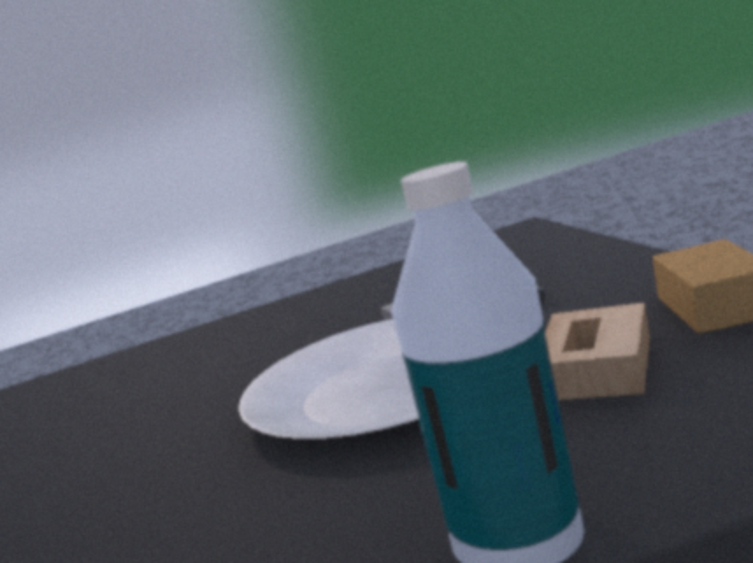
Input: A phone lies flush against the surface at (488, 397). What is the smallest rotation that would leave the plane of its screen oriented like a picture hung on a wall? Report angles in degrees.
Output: 0
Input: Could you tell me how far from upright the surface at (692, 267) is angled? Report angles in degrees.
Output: 90
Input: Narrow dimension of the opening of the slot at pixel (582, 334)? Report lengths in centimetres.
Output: 2
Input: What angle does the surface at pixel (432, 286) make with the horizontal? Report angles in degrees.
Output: 61
